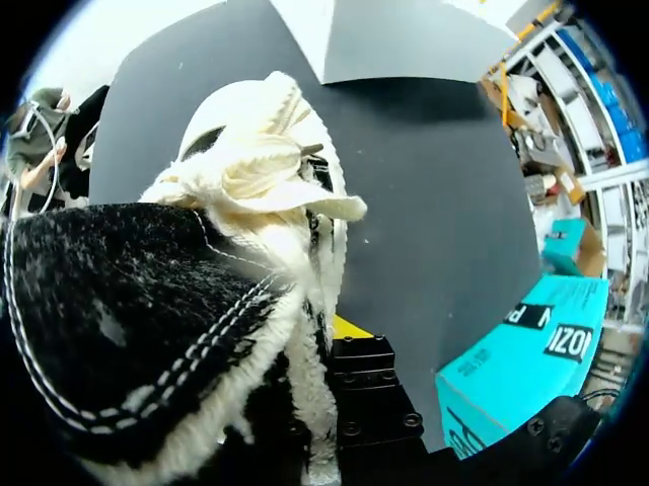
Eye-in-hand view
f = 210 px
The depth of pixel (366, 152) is 206 millimeters.
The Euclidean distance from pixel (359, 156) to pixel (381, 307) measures 154 millimeters.
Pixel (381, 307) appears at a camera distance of 203 millimeters.
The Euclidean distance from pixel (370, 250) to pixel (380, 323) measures 76 millimeters.
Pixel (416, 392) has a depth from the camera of 203 millimeters.
